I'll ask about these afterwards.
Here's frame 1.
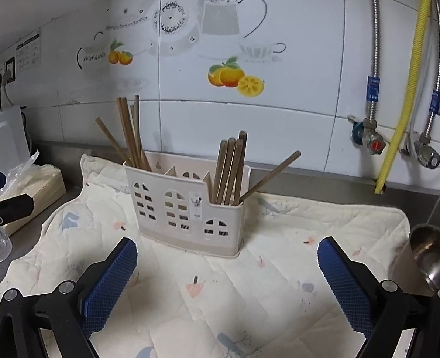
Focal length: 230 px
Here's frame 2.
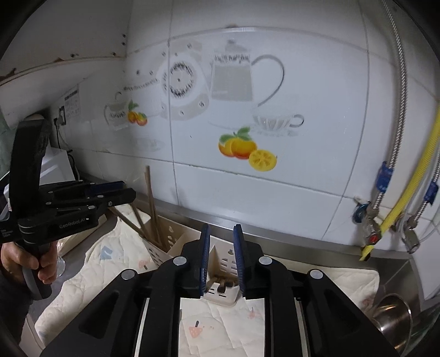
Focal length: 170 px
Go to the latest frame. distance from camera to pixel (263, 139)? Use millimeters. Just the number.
248

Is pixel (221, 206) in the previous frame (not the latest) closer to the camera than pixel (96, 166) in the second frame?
yep

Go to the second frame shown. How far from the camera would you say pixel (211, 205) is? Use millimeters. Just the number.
354

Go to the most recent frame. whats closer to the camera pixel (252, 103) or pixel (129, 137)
pixel (252, 103)

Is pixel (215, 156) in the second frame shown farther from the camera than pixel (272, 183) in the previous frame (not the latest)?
nope

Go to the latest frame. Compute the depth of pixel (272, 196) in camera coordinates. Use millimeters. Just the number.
292

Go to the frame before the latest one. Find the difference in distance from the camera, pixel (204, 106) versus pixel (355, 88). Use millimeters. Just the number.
84

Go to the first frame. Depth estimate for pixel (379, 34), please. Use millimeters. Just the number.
229

